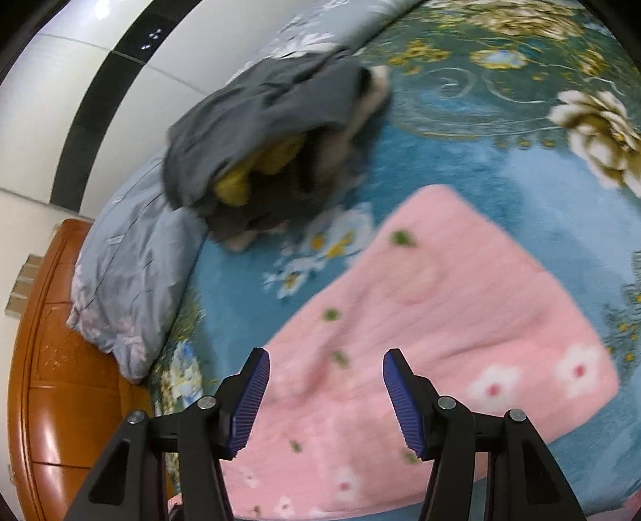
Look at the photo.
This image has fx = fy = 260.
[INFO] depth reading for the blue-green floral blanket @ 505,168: 194 mm.
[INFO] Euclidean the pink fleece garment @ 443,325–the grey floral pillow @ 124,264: 831 mm.
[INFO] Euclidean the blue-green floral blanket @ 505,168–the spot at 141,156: 1835 mm.
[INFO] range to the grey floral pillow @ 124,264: 620 mm.
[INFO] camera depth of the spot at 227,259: 489 mm.
